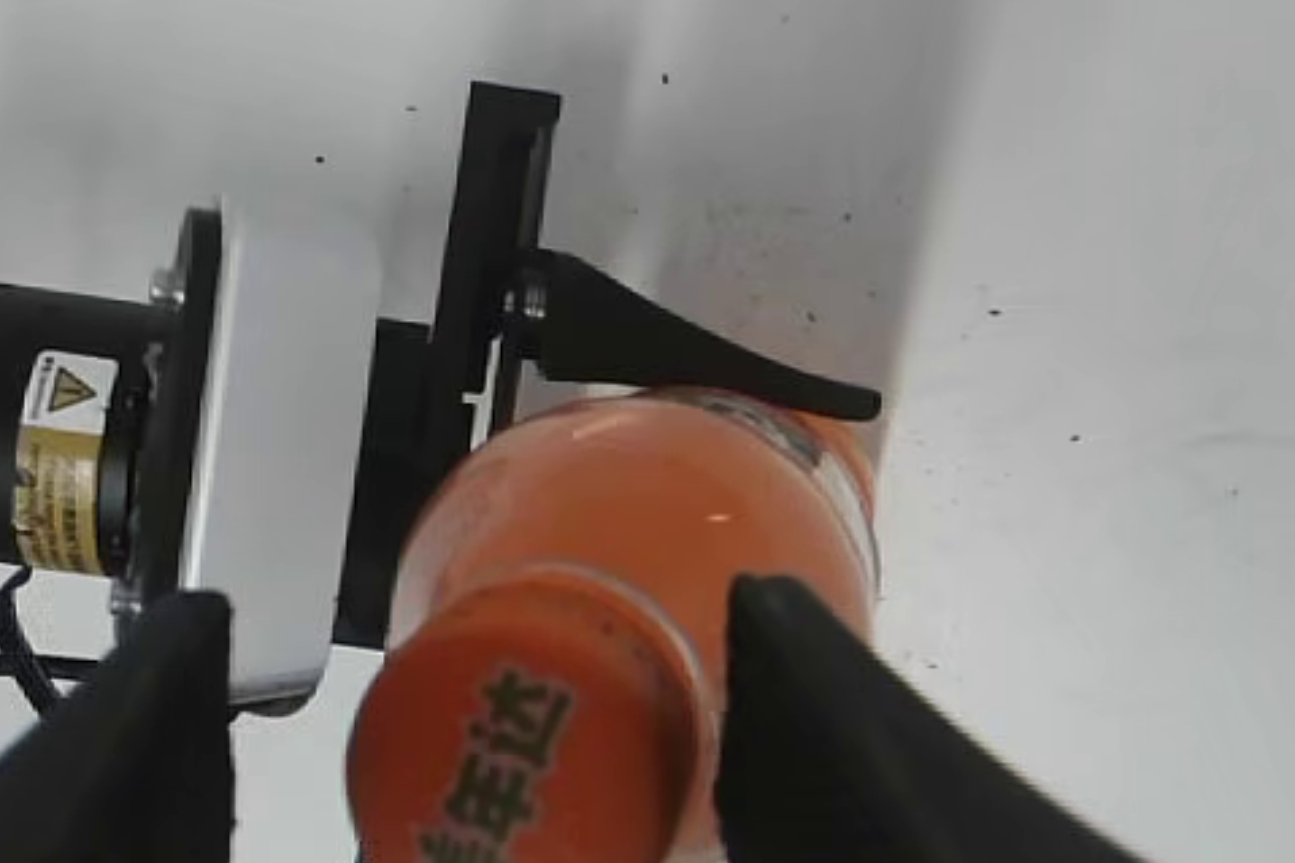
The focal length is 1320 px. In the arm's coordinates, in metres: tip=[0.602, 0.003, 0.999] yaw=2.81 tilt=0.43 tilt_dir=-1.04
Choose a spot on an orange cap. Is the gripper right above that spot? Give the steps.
Orange cap: at (525, 734)
Spot straight below the gripper: (480, 681)
Error right in the picture ≈ 0.007 m
Error up in the picture ≈ 0.000 m
Picture right, in the arm's axes = (cos(yaw), sin(yaw)) = (cos(2.81), sin(2.81)) = (-0.946, 0.326)
Picture up, in the arm's axes = (-sin(yaw), cos(yaw)) = (-0.326, -0.946)
Move = error right × picture right + error up × picture up = 0.007 × (-0.946, 0.326) + 0.000 × (-0.326, -0.946) = (-0.007, 0.002) m
Target = tip + move = (0.602, 0.003) + (-0.007, 0.002) = (0.595, 0.005) m
Length of the move = √((-0.007)² + 0.002²) = 0.007 m
Lined up (within 0.02 m)? 0.007 < 0.02, so yes
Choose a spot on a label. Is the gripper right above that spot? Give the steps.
Label: at (68, 385)
Spot straight below the gripper: (480, 681)
Error right in the picture ≈ -0.108 m
Error up in the picture ≈ 0.010 m
Picture right, in the arm's axes = (cos(yaw), sin(yaw)) = (cos(2.81), sin(2.81)) = (-0.946, 0.326)
Picture up, in the arm's axes = (-sin(yaw), cos(yaw)) = (-0.326, -0.946)
Move = error right × picture right + error up × picture up = -0.108 × (-0.946, 0.326) + 0.010 × (-0.326, -0.946) = (0.099, -0.045) m
Target = tip + move = (0.602, 0.003) + (0.099, -0.045) = (0.701, -0.042) m
Length of the move = √(0.099² + (-0.045)²) = 0.109 m
Lined up (within 0.02 m)? 0.109 ≥ 0.02, so no
